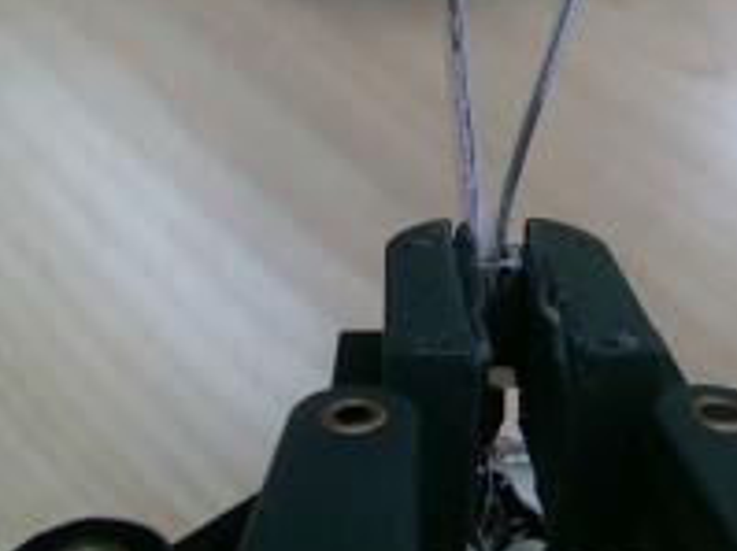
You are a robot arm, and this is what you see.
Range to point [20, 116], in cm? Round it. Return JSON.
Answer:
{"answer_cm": 16}
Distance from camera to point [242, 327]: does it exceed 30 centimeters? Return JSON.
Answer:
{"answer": false}
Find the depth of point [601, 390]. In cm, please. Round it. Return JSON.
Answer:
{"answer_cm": 7}
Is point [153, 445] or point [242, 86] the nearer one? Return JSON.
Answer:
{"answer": "point [153, 445]"}
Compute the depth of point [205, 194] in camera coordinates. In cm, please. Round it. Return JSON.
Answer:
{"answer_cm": 16}
